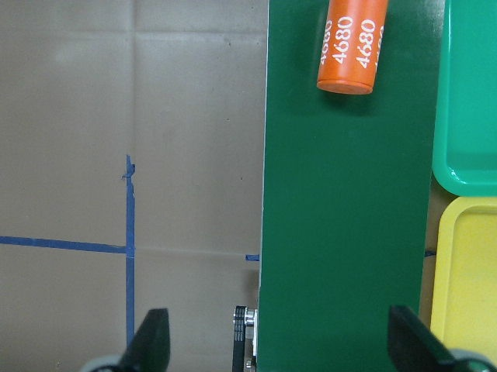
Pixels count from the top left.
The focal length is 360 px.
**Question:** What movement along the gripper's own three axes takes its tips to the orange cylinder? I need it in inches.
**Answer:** You'd move 2.6 inches to the right, 6.8 inches up and 4.9 inches forward.

